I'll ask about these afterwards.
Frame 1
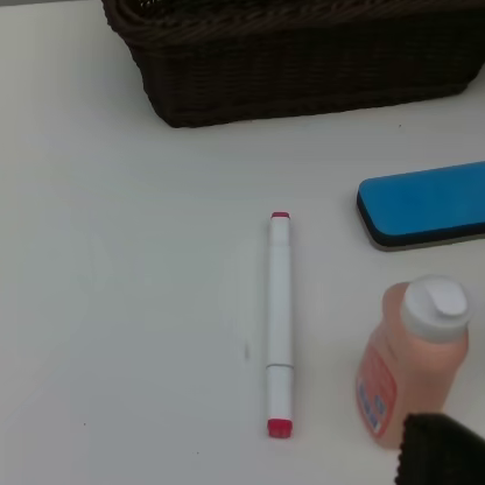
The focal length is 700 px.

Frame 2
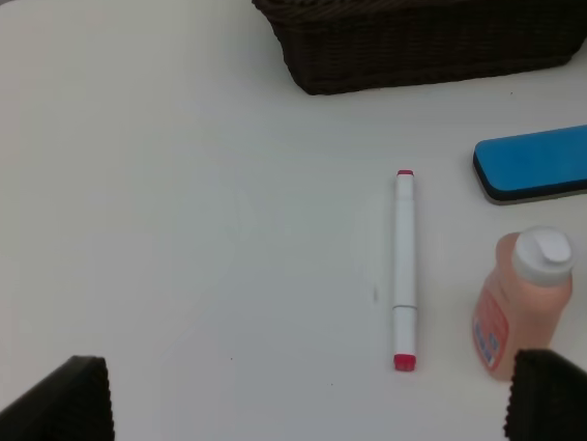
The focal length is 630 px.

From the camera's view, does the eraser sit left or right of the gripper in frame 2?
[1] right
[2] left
1
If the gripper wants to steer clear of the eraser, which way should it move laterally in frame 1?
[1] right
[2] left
2
